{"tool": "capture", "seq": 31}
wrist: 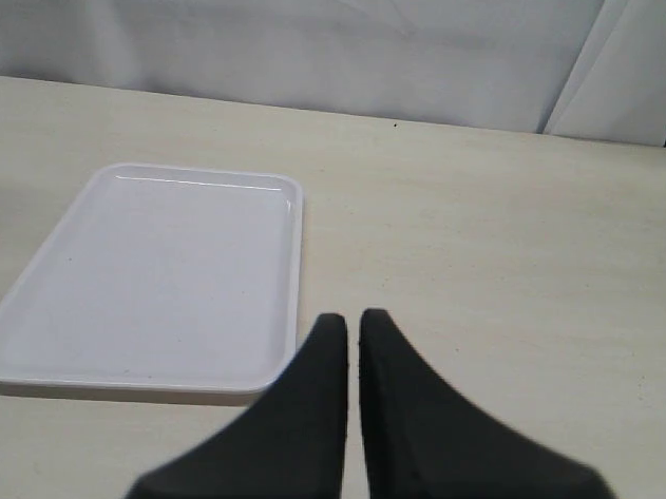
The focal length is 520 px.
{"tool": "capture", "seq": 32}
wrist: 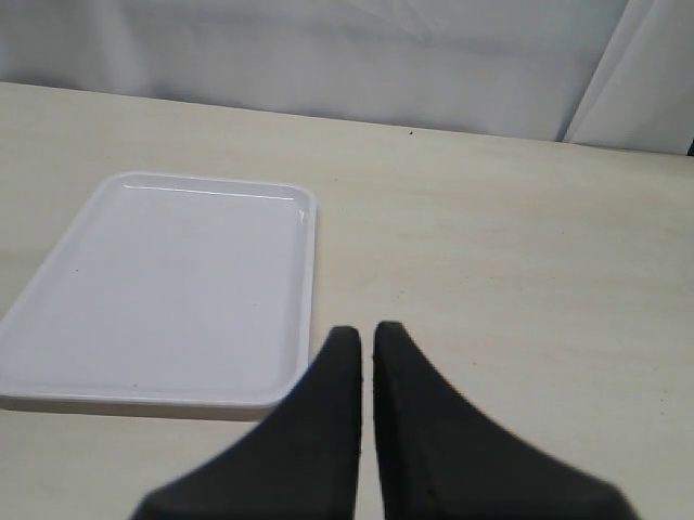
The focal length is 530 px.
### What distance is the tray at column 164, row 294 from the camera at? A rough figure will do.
Estimated at 41 cm.

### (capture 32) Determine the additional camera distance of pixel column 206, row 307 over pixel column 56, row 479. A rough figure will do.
Something like 11 cm.

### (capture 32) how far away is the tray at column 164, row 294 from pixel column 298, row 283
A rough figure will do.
Just about 10 cm.

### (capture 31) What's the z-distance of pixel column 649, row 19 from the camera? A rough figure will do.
Somewhere near 63 cm.

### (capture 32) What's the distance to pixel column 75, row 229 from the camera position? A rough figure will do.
Depth: 44 cm.

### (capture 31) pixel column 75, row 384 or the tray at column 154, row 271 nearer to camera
Looks like pixel column 75, row 384.

